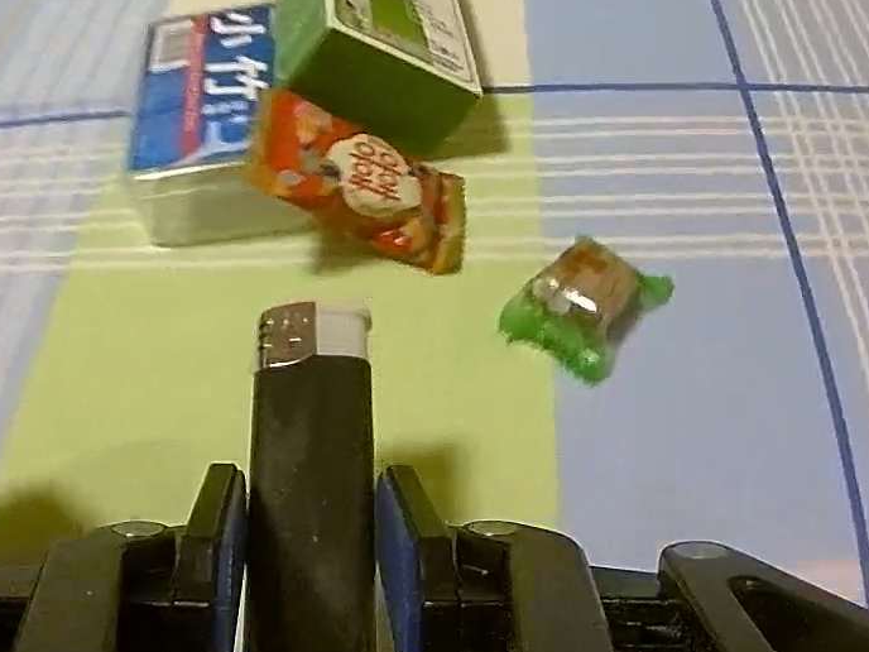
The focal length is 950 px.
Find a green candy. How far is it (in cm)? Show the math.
Pixel: (585, 305)
Endpoints: (547, 354), (621, 256)
Size in pixels = sqrt((621 - 547)^2 + (354 - 256)^2) = 123 px
Real size ≈ 3.3 cm
Distance = focal length * real size / size in pixels = 950 * 3.3 / 123 = 25.5 cm
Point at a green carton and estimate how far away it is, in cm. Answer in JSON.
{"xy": [377, 8], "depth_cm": 28.4}
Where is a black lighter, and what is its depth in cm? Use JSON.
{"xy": [313, 501], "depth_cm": 13.8}
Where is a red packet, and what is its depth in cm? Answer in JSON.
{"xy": [377, 185], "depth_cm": 26.7}
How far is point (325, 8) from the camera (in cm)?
27.2
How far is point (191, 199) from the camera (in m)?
0.28
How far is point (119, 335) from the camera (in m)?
0.27
